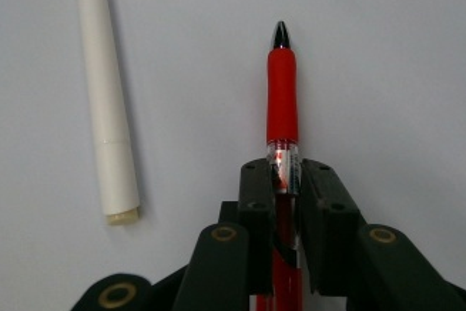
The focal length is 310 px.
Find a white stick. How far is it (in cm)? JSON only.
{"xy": [120, 200], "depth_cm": 11.3}
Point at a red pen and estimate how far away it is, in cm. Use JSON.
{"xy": [277, 307], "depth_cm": 8.6}
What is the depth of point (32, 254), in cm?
11.3
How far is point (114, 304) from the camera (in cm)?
5.3
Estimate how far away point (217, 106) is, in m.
0.130
